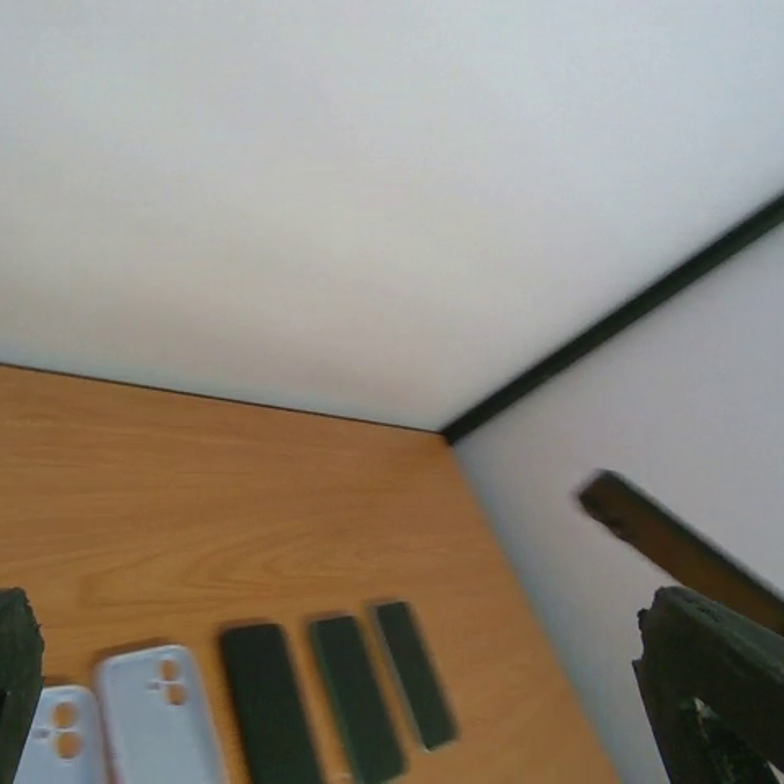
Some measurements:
Operator: How far away from the fingertips is the phone case at (152, 690)? Round it. Reply in plain English.
Robot: The separation between the fingertips and the phone case at (152, 690) measures 0.42 m.
